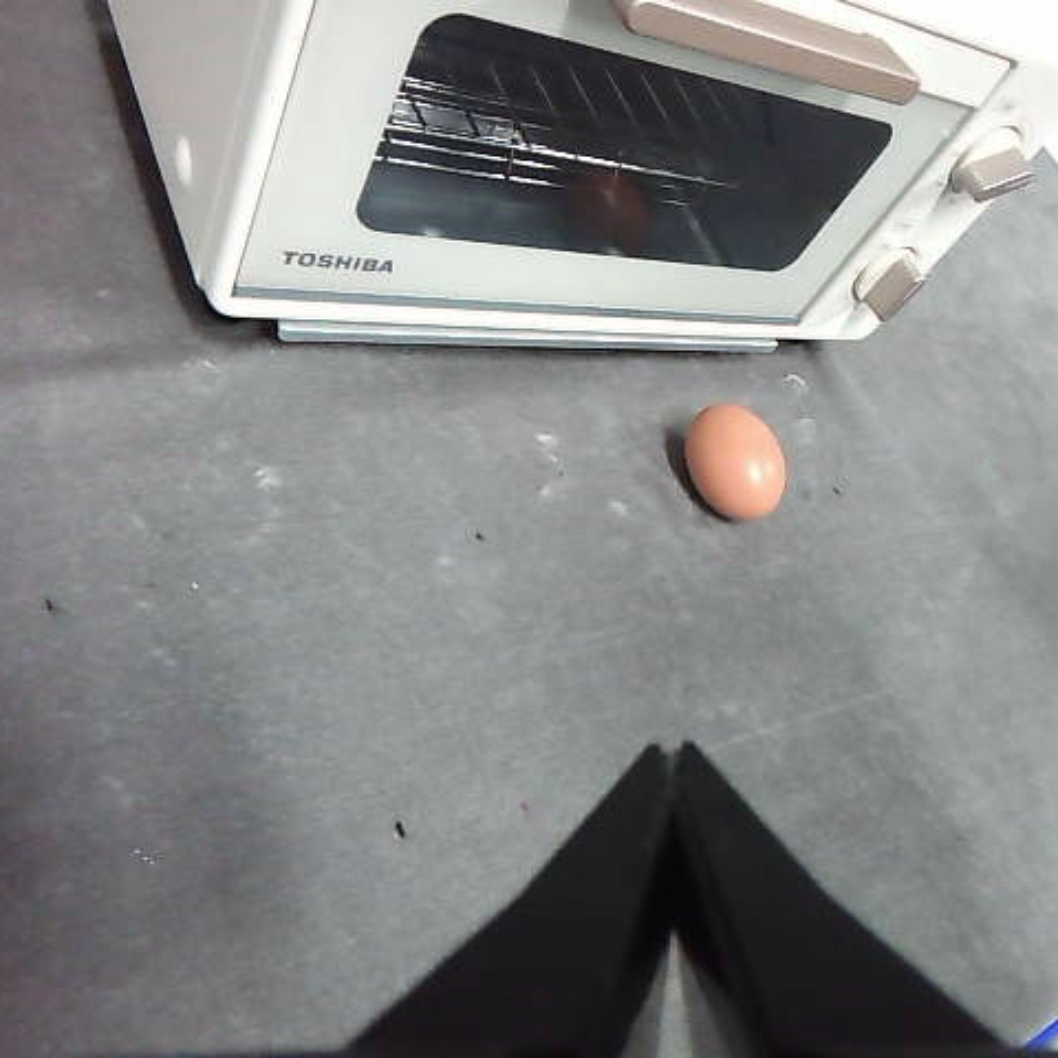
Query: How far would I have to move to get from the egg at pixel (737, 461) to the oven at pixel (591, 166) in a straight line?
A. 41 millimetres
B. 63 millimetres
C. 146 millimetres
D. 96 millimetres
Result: C
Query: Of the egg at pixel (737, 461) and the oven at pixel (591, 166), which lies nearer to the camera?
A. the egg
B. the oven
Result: B
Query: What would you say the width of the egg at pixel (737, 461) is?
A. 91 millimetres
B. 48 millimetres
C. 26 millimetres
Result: B
